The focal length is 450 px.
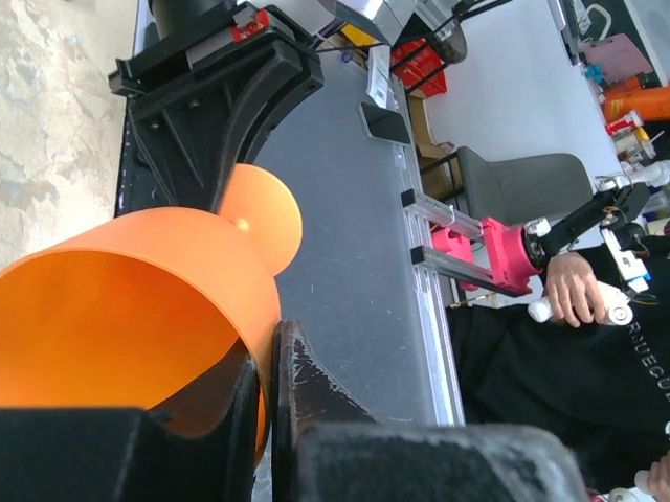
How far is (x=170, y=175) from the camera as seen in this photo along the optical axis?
0.257 m

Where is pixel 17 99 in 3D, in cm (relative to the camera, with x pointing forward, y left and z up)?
(38.6, 28.9, 13.8)

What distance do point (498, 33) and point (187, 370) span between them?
3.123 metres

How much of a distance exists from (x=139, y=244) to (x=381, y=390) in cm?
56.1

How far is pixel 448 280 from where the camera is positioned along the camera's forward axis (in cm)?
101.8

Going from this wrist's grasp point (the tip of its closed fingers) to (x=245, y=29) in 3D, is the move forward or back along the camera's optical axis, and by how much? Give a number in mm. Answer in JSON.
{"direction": "forward", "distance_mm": 63}

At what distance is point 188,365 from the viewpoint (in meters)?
0.165

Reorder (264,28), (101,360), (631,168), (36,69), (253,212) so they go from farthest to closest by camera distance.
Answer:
(631,168), (36,69), (253,212), (264,28), (101,360)

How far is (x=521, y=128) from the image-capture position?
2.596 meters

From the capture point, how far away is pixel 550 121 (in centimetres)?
251.0

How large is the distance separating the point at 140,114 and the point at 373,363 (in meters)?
0.480

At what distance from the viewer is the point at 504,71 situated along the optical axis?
2.715m

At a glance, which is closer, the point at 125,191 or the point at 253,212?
the point at 253,212

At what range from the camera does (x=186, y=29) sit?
0.216m

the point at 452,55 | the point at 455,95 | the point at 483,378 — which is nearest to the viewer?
the point at 483,378

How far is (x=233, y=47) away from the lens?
0.700ft

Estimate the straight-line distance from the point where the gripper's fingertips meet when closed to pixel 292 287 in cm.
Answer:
41.5

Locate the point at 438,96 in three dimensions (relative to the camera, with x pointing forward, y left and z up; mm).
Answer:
(2982, -661, 1002)

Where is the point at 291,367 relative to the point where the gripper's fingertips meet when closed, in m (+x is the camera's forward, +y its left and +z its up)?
(-0.045, -0.009, 0.000)

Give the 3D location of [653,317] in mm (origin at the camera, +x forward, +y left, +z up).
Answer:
(869, -586, -123)

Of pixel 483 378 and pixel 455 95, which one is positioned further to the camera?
pixel 455 95

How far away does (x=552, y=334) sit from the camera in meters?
0.943

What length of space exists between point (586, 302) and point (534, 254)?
0.144m

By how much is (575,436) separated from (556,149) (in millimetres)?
1954

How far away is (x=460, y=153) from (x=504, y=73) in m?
0.753

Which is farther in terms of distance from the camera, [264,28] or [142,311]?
[264,28]

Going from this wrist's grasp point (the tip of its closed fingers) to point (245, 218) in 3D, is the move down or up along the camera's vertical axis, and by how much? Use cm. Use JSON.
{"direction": "up", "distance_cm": 4.6}
